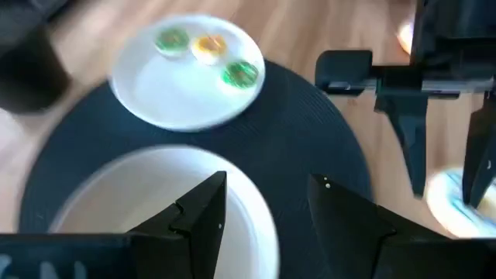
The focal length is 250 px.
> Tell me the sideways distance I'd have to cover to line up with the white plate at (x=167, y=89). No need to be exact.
left by 12 centimetres
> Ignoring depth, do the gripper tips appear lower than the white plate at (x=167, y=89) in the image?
yes
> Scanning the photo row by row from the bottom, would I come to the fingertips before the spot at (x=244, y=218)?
no
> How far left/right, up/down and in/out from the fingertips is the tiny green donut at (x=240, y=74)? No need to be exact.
left by 2 centimetres, up by 3 centimetres, forward by 25 centimetres
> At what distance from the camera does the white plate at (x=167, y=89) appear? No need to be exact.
about 33 centimetres
